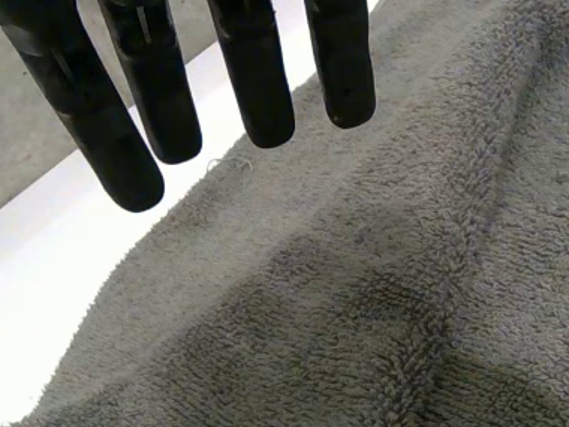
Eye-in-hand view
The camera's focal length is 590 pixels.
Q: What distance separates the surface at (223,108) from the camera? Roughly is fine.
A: Maybe 528 millimeters.
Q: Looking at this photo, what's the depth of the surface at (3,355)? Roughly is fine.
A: The camera is 382 millimeters from the surface at (3,355).
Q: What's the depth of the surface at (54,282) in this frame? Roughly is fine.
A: That's 428 millimeters.
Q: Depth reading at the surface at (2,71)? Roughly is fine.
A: 616 millimeters from the camera.
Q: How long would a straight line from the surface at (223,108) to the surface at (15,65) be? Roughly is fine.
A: It's about 241 millimeters.
